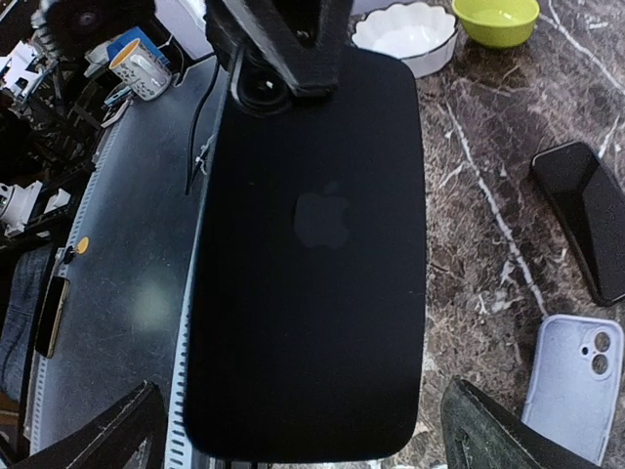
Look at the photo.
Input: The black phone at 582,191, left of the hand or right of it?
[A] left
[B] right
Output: [B]
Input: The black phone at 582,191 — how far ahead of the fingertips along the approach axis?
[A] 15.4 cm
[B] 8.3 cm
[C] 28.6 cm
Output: [A]
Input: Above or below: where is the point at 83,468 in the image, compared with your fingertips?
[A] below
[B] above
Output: [A]
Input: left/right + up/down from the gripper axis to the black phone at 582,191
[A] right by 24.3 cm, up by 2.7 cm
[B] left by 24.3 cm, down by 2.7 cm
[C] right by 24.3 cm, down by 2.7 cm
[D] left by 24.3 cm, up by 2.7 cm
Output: [A]
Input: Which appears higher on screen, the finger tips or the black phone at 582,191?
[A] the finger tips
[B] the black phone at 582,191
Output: [B]
